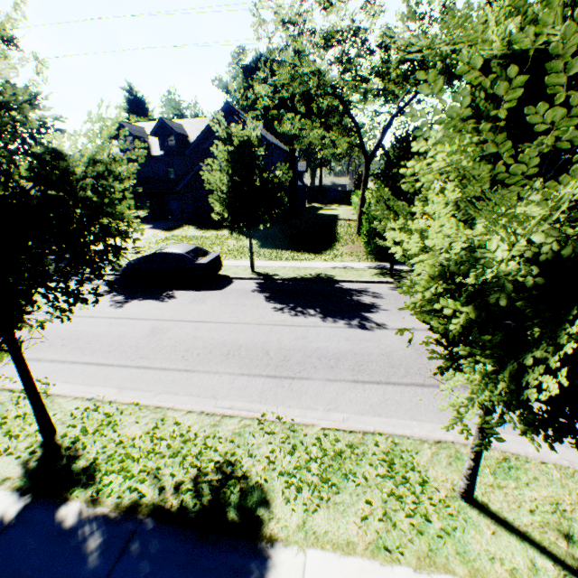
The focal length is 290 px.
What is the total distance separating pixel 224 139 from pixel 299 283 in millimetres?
7162

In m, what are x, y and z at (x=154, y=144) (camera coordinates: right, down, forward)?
(-15.20, -16.43, 32.75)

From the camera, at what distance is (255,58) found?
59656 millimetres

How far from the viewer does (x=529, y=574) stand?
325 cm

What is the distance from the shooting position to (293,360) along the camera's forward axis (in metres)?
7.56

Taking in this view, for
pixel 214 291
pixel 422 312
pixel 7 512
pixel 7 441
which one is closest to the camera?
pixel 422 312

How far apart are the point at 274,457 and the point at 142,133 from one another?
3881 centimetres

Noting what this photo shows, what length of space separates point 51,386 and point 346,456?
6906 millimetres

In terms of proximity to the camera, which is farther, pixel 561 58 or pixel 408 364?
pixel 408 364

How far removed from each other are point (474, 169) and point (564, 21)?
1375 mm

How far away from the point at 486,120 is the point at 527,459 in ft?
16.6

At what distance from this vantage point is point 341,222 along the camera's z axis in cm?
2853

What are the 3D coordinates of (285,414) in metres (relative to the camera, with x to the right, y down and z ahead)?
(-0.06, 2.53, 5.79)

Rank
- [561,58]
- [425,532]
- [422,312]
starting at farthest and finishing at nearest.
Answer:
[425,532]
[422,312]
[561,58]

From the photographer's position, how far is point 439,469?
14.7ft

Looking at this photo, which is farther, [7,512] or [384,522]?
[7,512]

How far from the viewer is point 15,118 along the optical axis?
463 cm

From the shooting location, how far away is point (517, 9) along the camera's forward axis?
226 centimetres

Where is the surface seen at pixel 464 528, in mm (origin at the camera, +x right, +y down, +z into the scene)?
(2244, 3063, 3691)

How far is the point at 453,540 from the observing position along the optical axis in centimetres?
358

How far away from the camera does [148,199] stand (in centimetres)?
3366

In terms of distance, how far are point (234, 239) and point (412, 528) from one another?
69.5 ft
